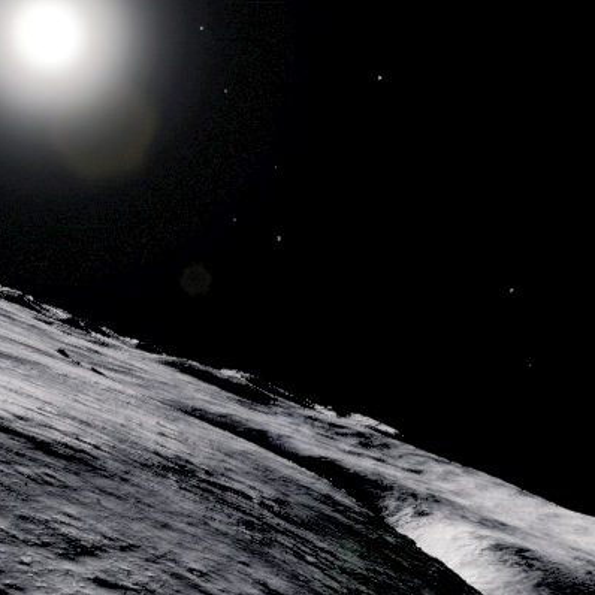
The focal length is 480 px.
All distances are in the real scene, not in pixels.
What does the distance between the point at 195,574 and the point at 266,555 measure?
16.4 feet

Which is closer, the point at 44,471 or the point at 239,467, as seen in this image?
the point at 44,471

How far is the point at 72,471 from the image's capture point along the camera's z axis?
13.1 meters

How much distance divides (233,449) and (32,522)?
2383 cm

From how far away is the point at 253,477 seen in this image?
26.0 m

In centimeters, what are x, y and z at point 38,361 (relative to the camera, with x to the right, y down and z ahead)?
(-2136, 538, 3631)

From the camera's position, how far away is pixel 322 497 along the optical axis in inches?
1205

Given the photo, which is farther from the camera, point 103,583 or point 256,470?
point 256,470

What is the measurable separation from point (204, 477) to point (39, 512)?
11.7 m

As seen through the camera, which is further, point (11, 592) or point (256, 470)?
point (256, 470)

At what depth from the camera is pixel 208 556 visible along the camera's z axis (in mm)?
12196

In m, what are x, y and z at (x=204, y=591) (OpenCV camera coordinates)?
(-2.16, 6.77, 10.09)

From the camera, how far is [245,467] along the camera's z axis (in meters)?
27.8

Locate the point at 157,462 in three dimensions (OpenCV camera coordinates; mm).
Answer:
(-6024, 7140, 19098)

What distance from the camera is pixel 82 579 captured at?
7.91 m

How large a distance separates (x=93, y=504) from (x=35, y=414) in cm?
764

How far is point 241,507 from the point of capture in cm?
1906

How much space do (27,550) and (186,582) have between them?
3.73m

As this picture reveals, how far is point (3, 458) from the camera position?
11.5 m

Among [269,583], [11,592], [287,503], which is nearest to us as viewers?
[11,592]

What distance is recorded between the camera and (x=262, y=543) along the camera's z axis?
16.0 metres

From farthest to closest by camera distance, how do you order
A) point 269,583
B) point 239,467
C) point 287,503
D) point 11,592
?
point 239,467, point 287,503, point 269,583, point 11,592

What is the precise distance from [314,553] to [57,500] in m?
11.4
